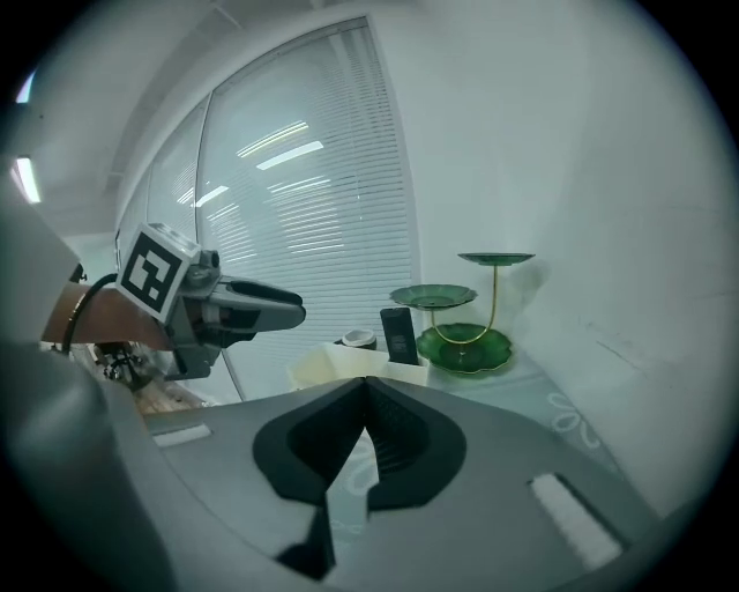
What's the camera's distance to the point at <430, 141>?
About 42.5 centimeters

So is the point at <390, 302> further from the camera than 130 centimeters, would you say?
No

Would the point at <373, 198> be farther from the viewpoint than the point at <401, 352>?
Yes

For this image, determine the depth of the point at <221, 186>.
About 62.9 centimeters

Relative to the point at <494, 169>, how far back does the point at <258, 162> sit?
About 17.0 centimeters

Tell me the distance between the point at <494, 169> and the point at <373, 198>.
About 40.2 centimeters

